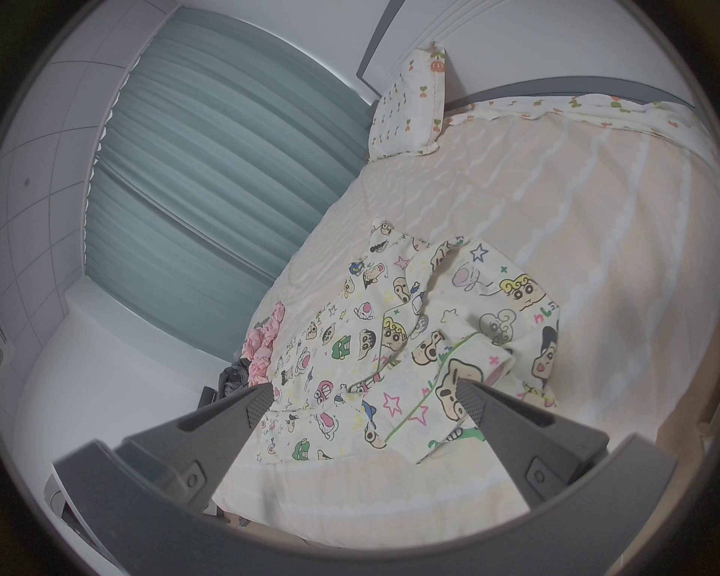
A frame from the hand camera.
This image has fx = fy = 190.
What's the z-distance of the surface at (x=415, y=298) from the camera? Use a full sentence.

The camera is separated from the surface at (x=415, y=298) by 255 mm.

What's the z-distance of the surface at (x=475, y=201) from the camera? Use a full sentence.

The camera is separated from the surface at (x=475, y=201) by 265 mm.

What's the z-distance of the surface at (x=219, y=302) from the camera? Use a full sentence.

The camera is separated from the surface at (x=219, y=302) by 1781 mm.

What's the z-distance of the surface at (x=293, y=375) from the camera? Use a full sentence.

The camera is separated from the surface at (x=293, y=375) by 423 mm.

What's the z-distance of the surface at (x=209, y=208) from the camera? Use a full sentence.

The camera is separated from the surface at (x=209, y=208) by 1291 mm.

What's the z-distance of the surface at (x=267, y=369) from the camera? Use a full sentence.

The camera is separated from the surface at (x=267, y=369) by 629 mm.

